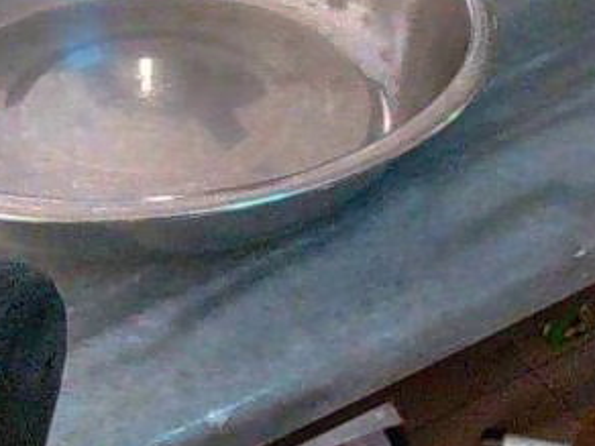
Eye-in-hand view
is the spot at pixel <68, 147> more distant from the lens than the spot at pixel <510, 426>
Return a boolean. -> false
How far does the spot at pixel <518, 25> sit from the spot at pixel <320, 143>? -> 89 millimeters
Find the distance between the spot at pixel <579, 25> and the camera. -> 259 millimeters
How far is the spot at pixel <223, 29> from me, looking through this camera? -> 238 millimeters
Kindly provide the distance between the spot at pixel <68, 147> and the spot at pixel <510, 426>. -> 862 millimeters
